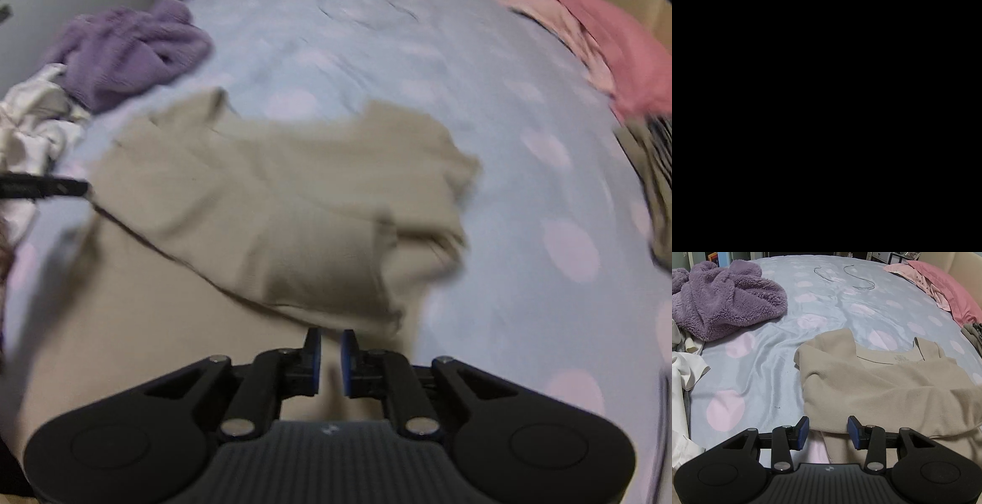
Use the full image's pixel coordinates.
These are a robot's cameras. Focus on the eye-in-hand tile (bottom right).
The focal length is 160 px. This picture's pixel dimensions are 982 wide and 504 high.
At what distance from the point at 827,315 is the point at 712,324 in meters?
0.275

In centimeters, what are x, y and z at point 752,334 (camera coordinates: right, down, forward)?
(-16.0, -9.5, 30.7)

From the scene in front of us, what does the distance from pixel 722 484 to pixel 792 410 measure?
0.181 meters

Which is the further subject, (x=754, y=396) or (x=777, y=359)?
(x=777, y=359)

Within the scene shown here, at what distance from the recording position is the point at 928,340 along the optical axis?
0.392 m

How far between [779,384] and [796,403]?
0.043 metres

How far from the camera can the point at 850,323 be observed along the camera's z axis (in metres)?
0.372

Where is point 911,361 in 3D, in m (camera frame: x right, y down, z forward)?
(0.189, -0.039, 0.318)

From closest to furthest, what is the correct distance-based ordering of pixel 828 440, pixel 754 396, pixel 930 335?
pixel 828 440
pixel 754 396
pixel 930 335

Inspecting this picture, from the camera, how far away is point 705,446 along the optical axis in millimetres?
164

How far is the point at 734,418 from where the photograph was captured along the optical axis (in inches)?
7.85

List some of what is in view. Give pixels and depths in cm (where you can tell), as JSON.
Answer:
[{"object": "beige ribbed sweater", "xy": [870, 380], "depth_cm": 21.9}, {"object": "thin cord", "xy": [860, 278]}, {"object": "beige headboard", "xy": [966, 265]}, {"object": "blue polka-dot bed sheet", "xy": [764, 358], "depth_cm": 26.8}, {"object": "purple fleece garment", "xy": [720, 296], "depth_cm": 24.7}, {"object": "sleeve", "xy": [956, 401], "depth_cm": 19.8}]

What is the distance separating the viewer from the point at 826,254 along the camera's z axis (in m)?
1.745

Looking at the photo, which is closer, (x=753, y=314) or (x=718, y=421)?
(x=718, y=421)

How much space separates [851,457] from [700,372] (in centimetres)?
29.5

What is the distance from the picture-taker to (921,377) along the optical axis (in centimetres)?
25.8

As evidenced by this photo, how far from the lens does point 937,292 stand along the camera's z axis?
67.9cm

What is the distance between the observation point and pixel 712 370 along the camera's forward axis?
24.4 cm
